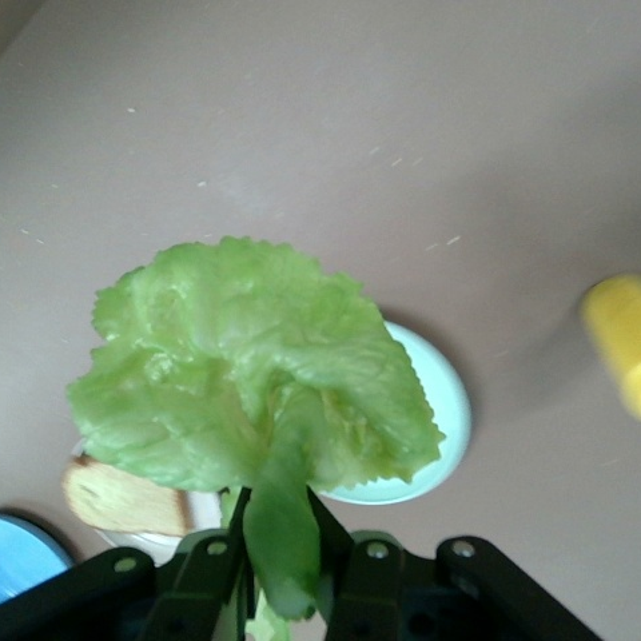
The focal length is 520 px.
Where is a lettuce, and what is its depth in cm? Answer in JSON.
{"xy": [246, 370], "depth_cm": 14.3}
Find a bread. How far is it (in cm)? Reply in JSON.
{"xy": [110, 500], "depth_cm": 60.0}
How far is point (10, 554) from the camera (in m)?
0.723
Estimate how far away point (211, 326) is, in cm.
14.6
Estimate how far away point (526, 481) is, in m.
0.481
